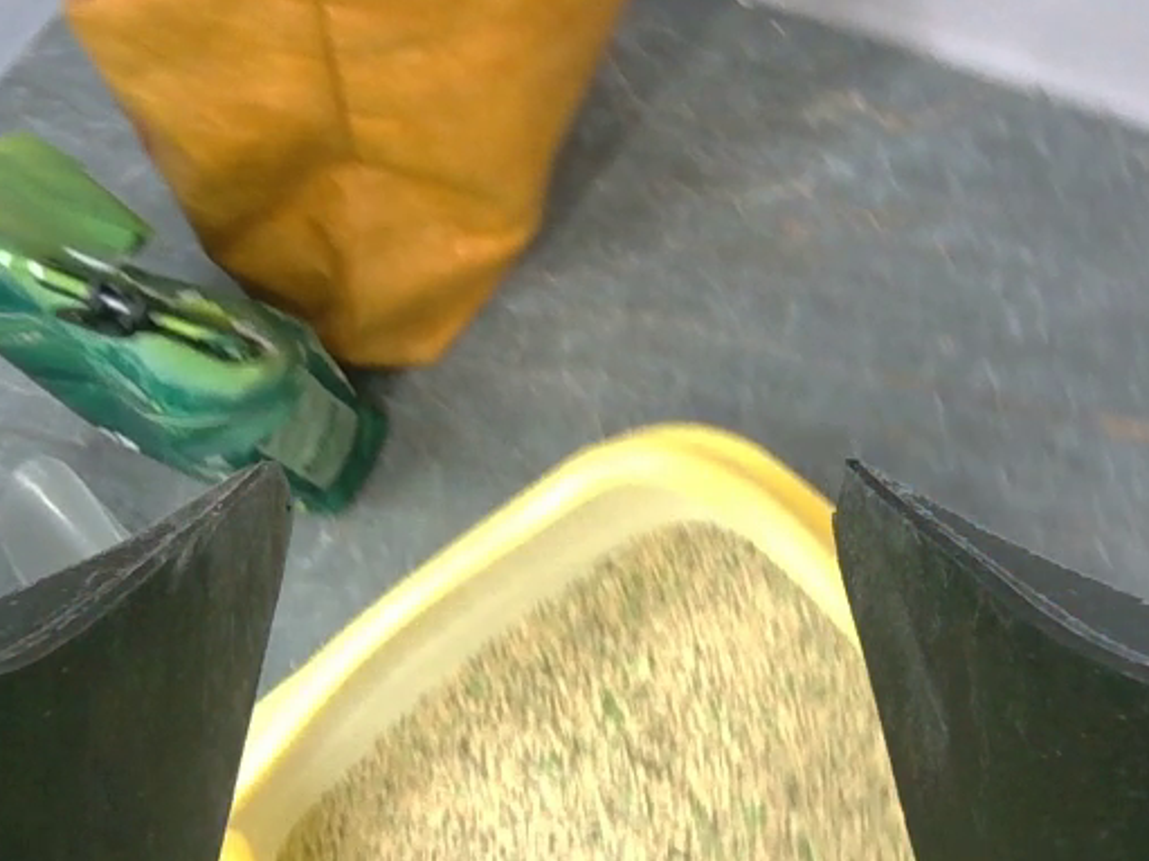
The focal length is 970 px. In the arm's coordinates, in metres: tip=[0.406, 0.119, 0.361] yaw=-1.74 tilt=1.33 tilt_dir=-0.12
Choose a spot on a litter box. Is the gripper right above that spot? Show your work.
Litter box: at (666, 477)
Going straight down, the gripper lands at: (728, 714)
Gap right in the picture ≈ -0.005 m
Gap up in the picture ≈ 0.063 m
Picture right, in the arm's axes = (cos(yaw), sin(yaw)) = (cos(-1.74), sin(-1.74)) = (-0.168, -0.986)
Picture up, in the arm's axes = (-sin(yaw), cos(yaw)) = (0.986, -0.168)
Move = gap right × picture right + gap up × picture up = -0.005 × (-0.168, -0.986) + 0.063 × (0.986, -0.168) = (0.063, -0.006) m
Target = tip + move = (0.406, 0.119) + (0.063, -0.006) = (0.469, 0.113) m
Length of the move = √(0.063² + (-0.006)²) = 0.063 m
Lined up (within 0.02 m)? 0.063 ≥ 0.02, so no
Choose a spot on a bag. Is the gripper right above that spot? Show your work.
Bag: at (342, 1)
Going straight down, the gripper lands at: (728, 714)
Gap right in the picture ≈ -0.122 m
Gap up in the picture ≈ 0.264 m
Picture right, in the arm's axes = (cos(yaw), sin(yaw)) = (cos(-1.74), sin(-1.74)) = (-0.168, -0.986)
Picture up, in the arm's axes = (-sin(yaw), cos(yaw)) = (0.986, -0.168)
Move = gap right × picture right + gap up × picture up = -0.122 × (-0.168, -0.986) + 0.264 × (0.986, -0.168) = (0.281, 0.076) m
Target = tip + move = (0.406, 0.119) + (0.281, 0.076) = (0.687, 0.195) m
Length of the move = √(0.281² + 0.076²) = 0.291 m
Lined up (within 0.02 m)? 0.291 ≥ 0.02, so no
